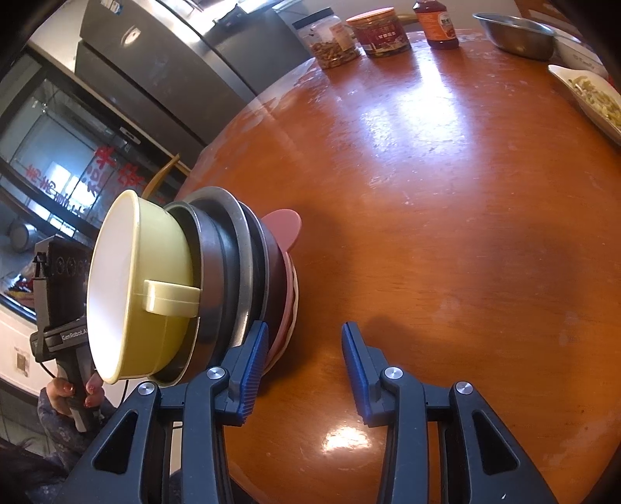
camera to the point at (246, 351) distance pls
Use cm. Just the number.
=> 9.3
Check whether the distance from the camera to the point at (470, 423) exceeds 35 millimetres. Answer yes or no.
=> yes
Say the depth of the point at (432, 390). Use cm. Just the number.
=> 7.1
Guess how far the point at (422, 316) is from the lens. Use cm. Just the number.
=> 12.3
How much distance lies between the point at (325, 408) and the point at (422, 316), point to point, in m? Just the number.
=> 0.080
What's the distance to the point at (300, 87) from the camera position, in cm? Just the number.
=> 39.6
